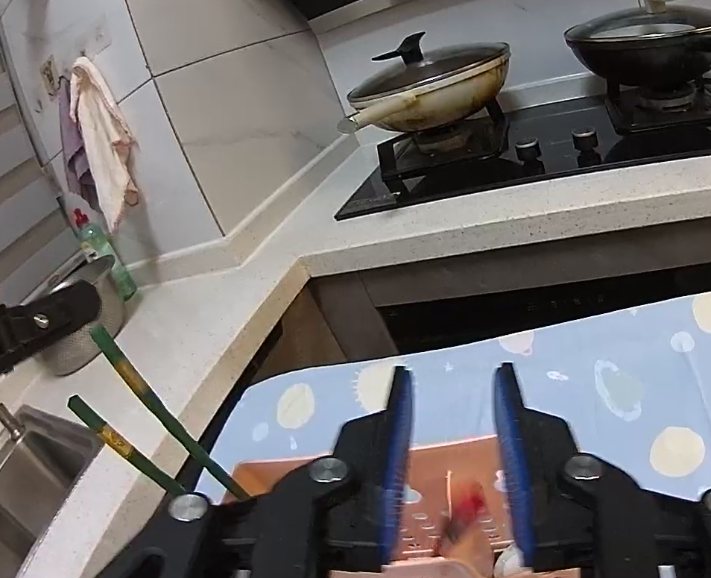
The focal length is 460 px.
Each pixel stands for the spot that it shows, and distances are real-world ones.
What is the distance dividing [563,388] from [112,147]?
785mm

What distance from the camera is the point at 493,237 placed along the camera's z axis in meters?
0.58

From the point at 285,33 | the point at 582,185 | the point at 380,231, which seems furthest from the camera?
the point at 285,33

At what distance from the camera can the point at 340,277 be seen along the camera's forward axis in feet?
2.39

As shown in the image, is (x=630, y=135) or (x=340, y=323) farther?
(x=340, y=323)

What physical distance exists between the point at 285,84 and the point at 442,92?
424 millimetres

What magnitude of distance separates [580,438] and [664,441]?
2.75 inches

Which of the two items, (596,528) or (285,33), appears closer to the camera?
(596,528)

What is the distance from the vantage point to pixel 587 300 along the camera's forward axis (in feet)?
1.95

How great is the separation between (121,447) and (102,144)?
69.0 centimetres

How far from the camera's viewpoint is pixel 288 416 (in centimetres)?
49.6

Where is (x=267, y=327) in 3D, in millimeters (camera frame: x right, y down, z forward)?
(-124, 54, 639)

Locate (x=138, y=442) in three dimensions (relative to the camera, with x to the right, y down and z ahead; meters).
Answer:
(-0.256, 0.174, 0.472)

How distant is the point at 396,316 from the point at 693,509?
0.69 meters

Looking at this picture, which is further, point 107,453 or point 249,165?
point 249,165

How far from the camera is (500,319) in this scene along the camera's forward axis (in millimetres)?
671

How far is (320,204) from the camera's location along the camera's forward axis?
0.90 meters

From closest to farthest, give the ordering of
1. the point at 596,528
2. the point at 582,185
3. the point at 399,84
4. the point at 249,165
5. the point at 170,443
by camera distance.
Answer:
the point at 596,528, the point at 170,443, the point at 582,185, the point at 399,84, the point at 249,165

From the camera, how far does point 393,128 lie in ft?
2.63

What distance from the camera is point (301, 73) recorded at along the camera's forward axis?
1.01 metres

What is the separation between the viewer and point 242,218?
0.82 meters

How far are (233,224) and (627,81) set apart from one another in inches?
28.46

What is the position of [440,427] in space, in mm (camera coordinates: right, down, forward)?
(74, 127, 404)
